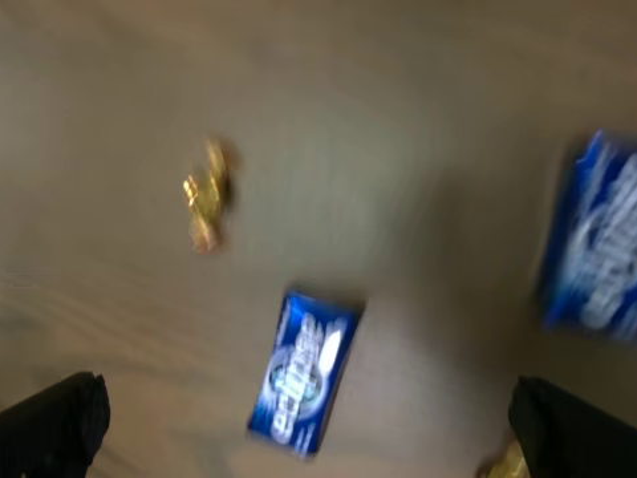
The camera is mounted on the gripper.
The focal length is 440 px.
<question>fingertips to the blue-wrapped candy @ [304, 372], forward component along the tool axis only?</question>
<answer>About 7.7cm, forward only.</answer>
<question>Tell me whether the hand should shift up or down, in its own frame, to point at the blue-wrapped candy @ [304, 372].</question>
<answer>It's down.</answer>
